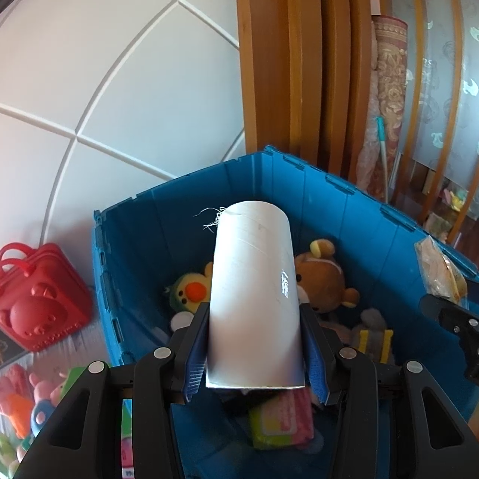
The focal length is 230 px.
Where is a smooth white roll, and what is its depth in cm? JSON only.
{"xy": [255, 341], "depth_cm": 8.5}
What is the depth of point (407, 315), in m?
0.32
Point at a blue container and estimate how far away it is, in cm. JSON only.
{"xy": [151, 238], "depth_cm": 45.2}
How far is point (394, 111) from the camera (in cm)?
75.1
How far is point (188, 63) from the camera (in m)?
0.42
